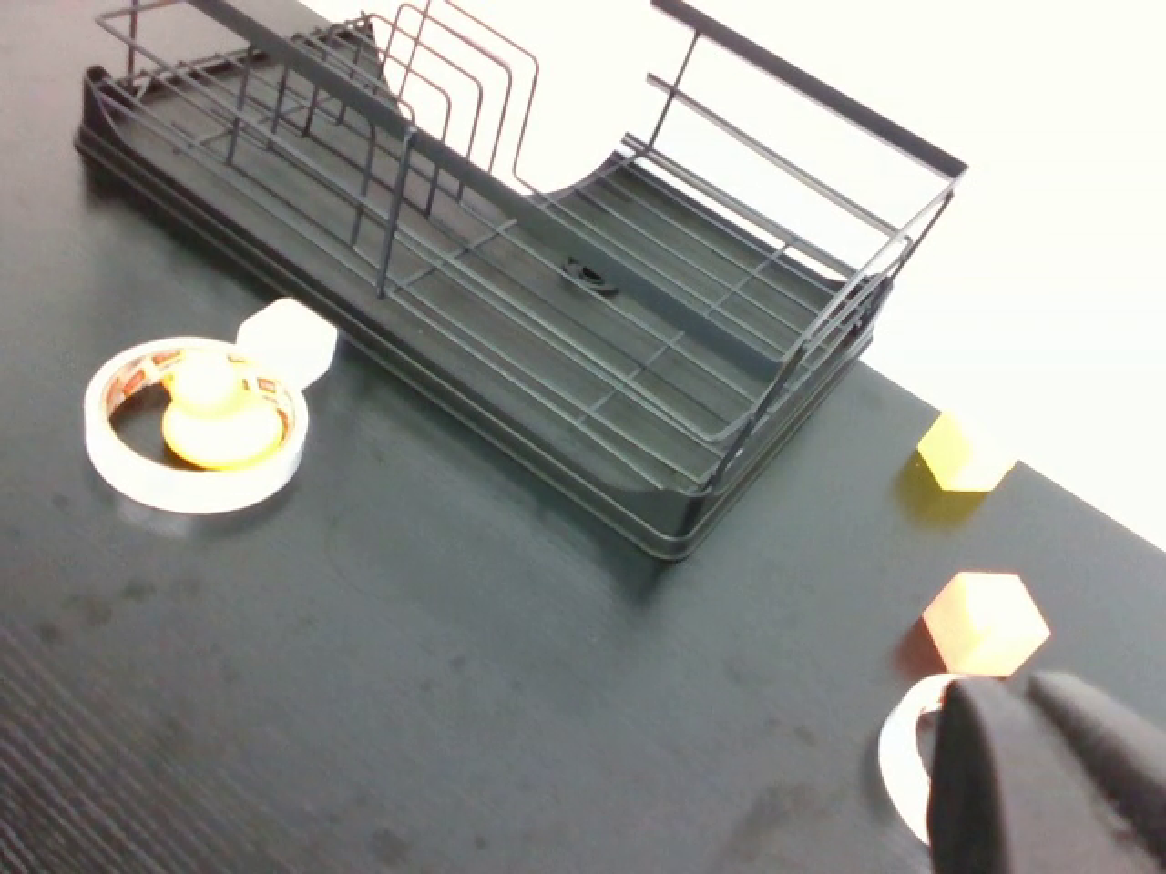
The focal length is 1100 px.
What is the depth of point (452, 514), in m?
0.534
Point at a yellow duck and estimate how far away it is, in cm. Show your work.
Position in the image: (221, 426)
Endpoints: (169, 373), (258, 462)
Apparent span = √((258 - 169)² + (462 - 373)²) = 126 px
Actual span ≈ 5.5 cm
Distance from the camera = focal length × actual span / apparent span = 1100 × 5.5 / 126 = 48.0 cm
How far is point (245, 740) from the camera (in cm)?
42.3
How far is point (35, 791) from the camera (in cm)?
38.7
